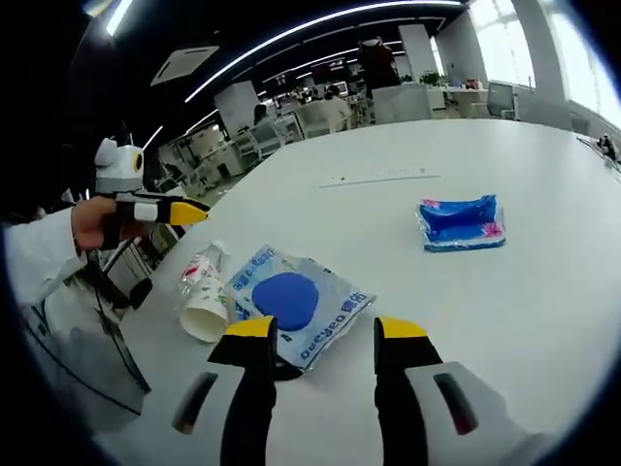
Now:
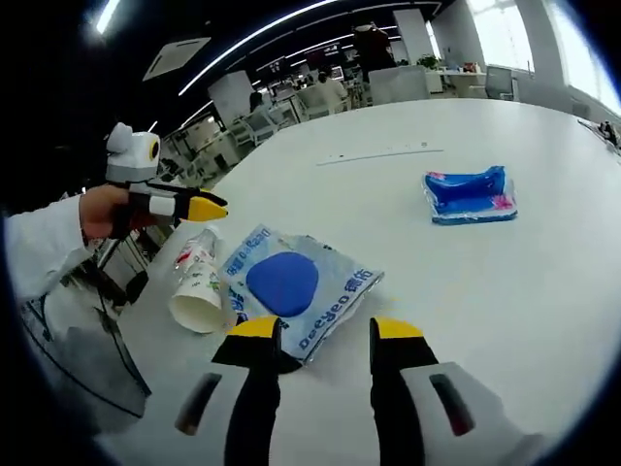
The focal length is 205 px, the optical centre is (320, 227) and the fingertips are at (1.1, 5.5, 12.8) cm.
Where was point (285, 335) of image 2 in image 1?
[287, 346]
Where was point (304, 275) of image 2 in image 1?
[305, 294]
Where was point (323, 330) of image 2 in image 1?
[321, 344]
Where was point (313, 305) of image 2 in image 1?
[313, 321]
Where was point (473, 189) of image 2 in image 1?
[465, 218]
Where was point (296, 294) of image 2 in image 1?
[298, 311]
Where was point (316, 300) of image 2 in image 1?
[316, 317]
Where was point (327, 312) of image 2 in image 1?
[325, 328]
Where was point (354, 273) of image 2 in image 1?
[350, 295]
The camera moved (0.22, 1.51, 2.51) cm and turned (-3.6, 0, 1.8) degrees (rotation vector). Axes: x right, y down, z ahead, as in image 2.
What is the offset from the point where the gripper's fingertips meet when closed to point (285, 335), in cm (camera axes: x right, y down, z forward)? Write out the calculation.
In image 1: (287, 346)
Lens distortion: too large to triangulate
Depth ≈ 15.6 cm
Right of the camera ≈ -3.0 cm
Down from the camera ≈ 9.2 cm
From the fingertips = (right, down, depth) - fingertips = (-3.0, 9.2, 15.6) - (1.1, 5.5, 12.8) = (-4.1, 3.7, 2.8) cm
Between the fingers? no
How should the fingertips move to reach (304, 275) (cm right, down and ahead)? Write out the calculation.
In image 1: (305, 294)
Lens distortion: small
Without the rotation = (305, 294) rotated by (3.6, 0, -1.8) degrees = (307, 280)
Parallax in y = 280 - 275 = 5 px, too small to triangulate
Depth ≈ 21.1 cm
Right of the camera = (x - centre x) * depth / focal length = (304 - 320) * 21.1 / 205 = -1.6 cm
Down from the camera = (y - centre y) * depth / focal length = (275 - 227) * 21.1 / 205 = 4.9 cm
From the fingertips = (right, down, depth) - fingertips = (-1.6, 4.9, 21.1) - (1.1, 5.5, 12.8) = (-2.7, -0.6, 8.3) cm
Between the fingers? no
